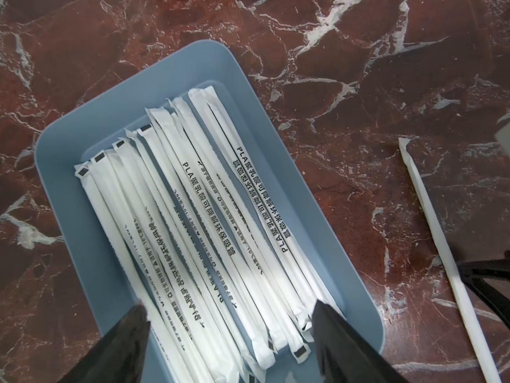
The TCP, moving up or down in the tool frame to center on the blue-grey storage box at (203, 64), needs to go 9.5 cm up.
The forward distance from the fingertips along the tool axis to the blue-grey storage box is 17.0 cm.
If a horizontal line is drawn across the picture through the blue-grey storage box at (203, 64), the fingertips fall below it.
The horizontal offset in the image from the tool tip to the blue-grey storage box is 2.5 cm to the left.
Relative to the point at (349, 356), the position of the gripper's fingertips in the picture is higher.
